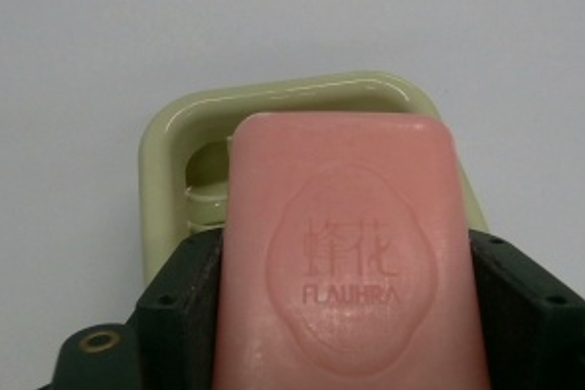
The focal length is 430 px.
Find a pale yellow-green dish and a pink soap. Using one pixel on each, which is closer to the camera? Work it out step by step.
Pale yellow-green dish: pixel (188, 131), depth ~ 12.0 cm
Pink soap: pixel (350, 383), depth ~ 7.2 cm
Comparison: 7.2 < 12.0
Closer to the camera: pink soap
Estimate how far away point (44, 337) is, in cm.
12.5
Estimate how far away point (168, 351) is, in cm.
6.8
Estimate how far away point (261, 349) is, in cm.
7.4
